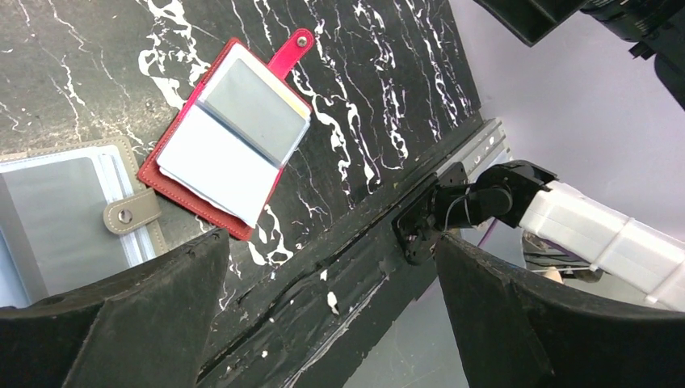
For the fingers to line up with the grey card seen at (x=250, y=108), the hand should shift 0.073 meters left.
The depth of the grey card seen at (x=250, y=108) is 0.306 meters.
